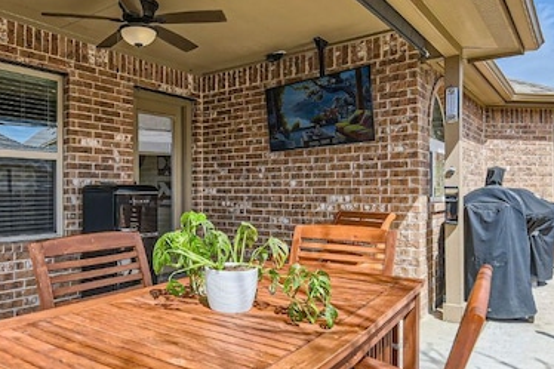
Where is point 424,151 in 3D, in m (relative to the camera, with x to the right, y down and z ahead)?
(1.29, -0.29, 4.23)

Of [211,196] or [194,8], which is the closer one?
[194,8]

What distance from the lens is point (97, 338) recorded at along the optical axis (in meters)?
1.27

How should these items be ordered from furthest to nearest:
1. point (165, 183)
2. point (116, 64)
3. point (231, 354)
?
1. point (165, 183)
2. point (116, 64)
3. point (231, 354)

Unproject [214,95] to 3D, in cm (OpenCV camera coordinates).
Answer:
(-78, -107, 533)

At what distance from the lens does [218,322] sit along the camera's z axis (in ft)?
4.88

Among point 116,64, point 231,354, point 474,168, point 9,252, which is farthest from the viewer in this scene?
point 474,168

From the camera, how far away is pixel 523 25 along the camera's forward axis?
373 cm

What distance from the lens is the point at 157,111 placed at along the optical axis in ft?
16.5

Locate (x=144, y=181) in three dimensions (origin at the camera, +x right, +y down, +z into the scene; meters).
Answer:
(-1.51, -0.03, 4.87)

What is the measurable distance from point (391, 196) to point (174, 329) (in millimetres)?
3144

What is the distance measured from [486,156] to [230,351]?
7.02 meters

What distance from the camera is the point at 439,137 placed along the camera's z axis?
4.93m

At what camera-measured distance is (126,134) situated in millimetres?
4451

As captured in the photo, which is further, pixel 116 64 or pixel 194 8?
pixel 116 64

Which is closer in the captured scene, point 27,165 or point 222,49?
point 27,165

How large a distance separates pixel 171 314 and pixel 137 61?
369 cm

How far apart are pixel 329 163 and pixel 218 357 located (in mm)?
3508

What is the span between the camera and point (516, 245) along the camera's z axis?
14.6 ft

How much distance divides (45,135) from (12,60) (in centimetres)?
70

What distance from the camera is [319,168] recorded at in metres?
4.61

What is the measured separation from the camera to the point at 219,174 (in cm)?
530

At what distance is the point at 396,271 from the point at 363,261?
1.84 m
